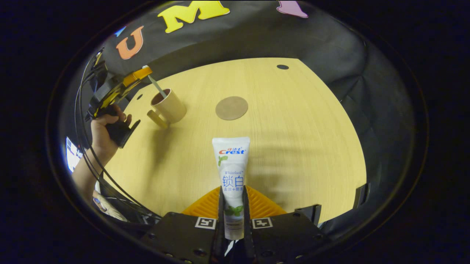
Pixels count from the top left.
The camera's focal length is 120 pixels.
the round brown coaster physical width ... 9.4 cm.
